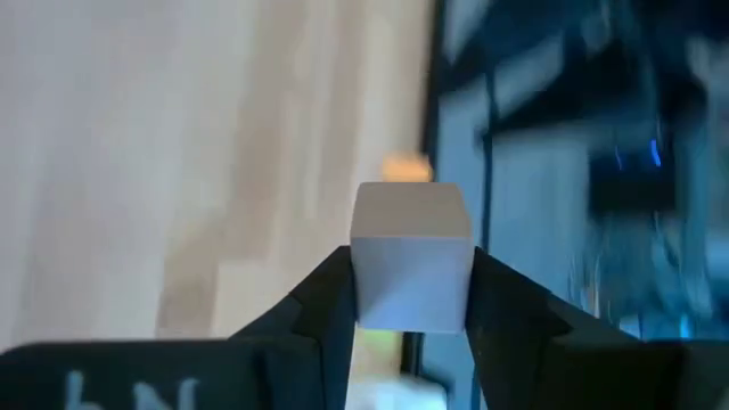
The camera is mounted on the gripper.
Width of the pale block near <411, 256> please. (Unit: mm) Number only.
30

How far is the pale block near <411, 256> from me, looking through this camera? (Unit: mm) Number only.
90

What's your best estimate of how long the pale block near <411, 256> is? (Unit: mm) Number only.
44

